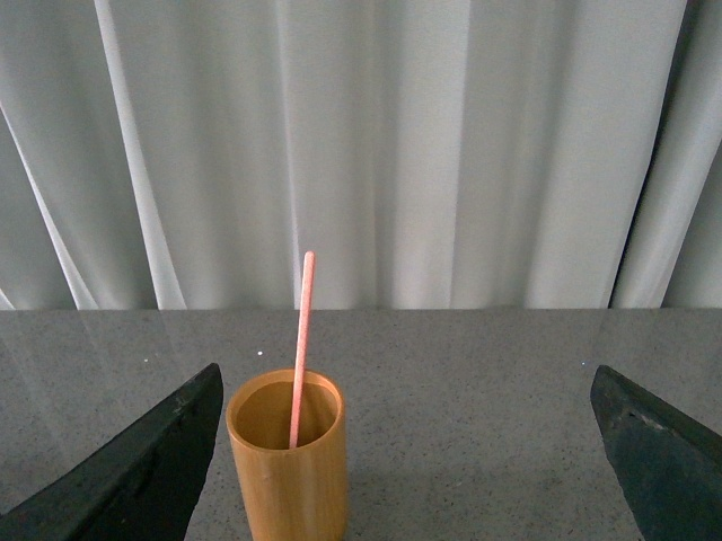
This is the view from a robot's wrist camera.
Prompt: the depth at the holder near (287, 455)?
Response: around 27.1 cm

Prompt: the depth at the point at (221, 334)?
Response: around 59.8 cm

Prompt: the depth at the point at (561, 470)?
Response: around 40.8 cm

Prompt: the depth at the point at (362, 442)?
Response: around 43.9 cm

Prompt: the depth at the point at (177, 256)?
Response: around 60.0 cm

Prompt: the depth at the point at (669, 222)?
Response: around 56.1 cm

